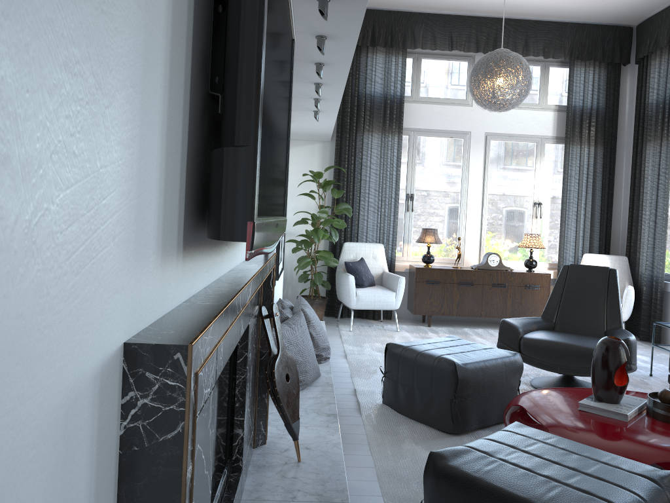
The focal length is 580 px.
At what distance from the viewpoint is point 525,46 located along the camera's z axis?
6.21m

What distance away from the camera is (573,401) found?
2597mm

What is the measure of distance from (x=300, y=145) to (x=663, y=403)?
178 inches

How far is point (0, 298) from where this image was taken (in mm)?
400

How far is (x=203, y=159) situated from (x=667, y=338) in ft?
19.1

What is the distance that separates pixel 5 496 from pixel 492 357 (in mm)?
2966

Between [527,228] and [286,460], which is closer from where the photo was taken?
[286,460]

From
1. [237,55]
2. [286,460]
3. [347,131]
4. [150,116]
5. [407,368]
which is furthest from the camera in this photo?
[347,131]

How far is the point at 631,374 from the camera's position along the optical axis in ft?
14.3

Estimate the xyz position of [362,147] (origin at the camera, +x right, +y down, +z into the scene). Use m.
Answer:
(0.30, -0.86, 6.23)

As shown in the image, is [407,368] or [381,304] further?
[381,304]

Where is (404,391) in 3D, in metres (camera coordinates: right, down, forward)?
(0.38, 0.89, 3.18)

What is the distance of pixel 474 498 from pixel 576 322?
9.28 feet

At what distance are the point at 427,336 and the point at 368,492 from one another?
10.5 feet

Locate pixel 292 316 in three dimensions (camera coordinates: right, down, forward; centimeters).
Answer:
(-25, 51, 335)

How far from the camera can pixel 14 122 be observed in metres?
0.41

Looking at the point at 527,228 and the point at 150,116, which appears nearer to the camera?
the point at 150,116

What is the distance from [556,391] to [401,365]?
2.69ft

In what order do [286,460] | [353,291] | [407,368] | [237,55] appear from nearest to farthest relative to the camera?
[237,55], [286,460], [407,368], [353,291]

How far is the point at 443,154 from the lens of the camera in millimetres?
6371

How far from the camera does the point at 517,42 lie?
20.3ft

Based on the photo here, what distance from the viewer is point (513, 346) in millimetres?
3826

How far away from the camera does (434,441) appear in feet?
9.36
